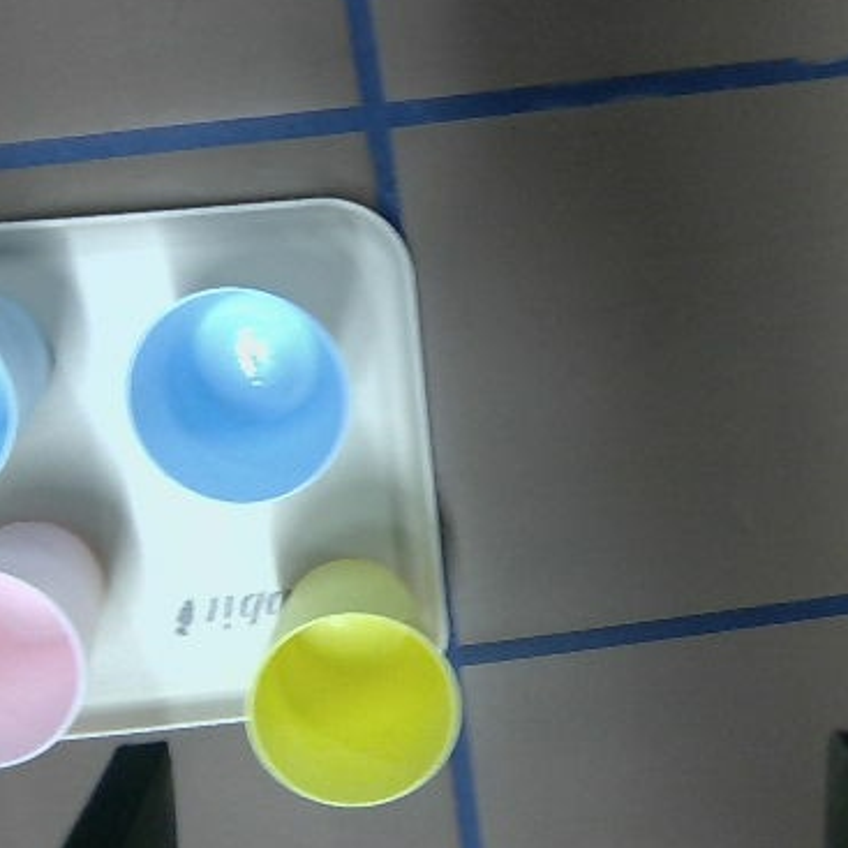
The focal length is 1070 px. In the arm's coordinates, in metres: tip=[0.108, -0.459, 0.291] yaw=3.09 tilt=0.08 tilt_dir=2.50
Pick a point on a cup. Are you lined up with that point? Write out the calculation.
Cup: pixel (354, 694)
Where the gripper would land: (396, 401)
Gap right in the picture ≈ -0.021 m
Gap up in the picture ≈ -0.113 m
Picture right, in the arm's axes = (cos(yaw), sin(yaw)) = (cos(3.09), sin(3.09)) = (-0.999, 0.052)
Picture up, in the arm's axes = (-sin(yaw), cos(yaw)) = (-0.052, -0.999)
Move = gap right × picture right + gap up × picture up = -0.021 × (-0.999, 0.052) + (-0.113) × (-0.052, -0.999) = (0.027, 0.112) m
Goal = tip + move = (0.108, -0.459) + (0.027, 0.112) = (0.135, -0.347) m
Distance to move = √(0.027² + 0.112²) = 0.115 m
Lined up (within 0.02 m)? 0.115 ≥ 0.02, so no
